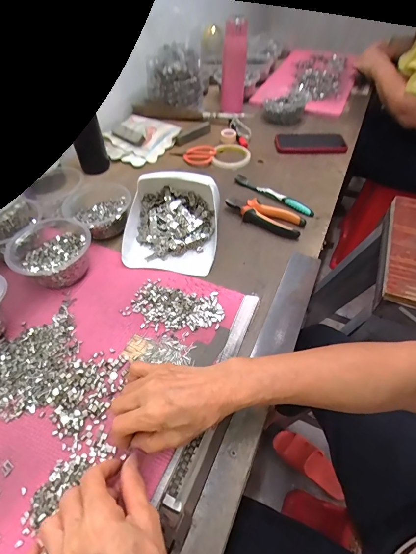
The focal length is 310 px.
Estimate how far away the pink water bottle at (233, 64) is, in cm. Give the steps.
Edge pixels: (237, 16), (230, 112)
Physical size parallel to the image plane ≈ 25.5 cm
Size in pixels = √((237 − 230)² + (112 − 16)²) = 96 px
Depth = focal length × physical size / size in pixels = 310 × 25.5 / 96 = 82.3 cm
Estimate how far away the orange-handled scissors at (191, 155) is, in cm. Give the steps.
Edge pixels: (171, 154), (216, 151)
Physical size parallel to the image plane ≈ 10.7 cm
Size in pixels = √((216 − 171)² + (154 − 151)²) = 45 px
Depth = focal length × physical size / size in pixels = 310 × 10.7 / 45 = 73.7 cm
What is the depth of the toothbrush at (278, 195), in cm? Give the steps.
Edge pixels: (235, 177), (314, 214)
Physical size parallel to the image plane ≈ 17.7 cm
Size in pixels = √((314 − 235)² + (214 − 177)²) = 87 px
Depth = focal length × physical size / size in pixels = 310 × 17.7 / 87 = 63.1 cm
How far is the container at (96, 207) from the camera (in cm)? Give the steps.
Edge pixels: (61, 208), (129, 208)
Physical size parallel to the image plane ≈ 12.5 cm
Size in pixels = 129 − 61 = 68 px
Depth = focal length × physical size / size in pixels = 310 × 12.5 / 68 = 57.0 cm
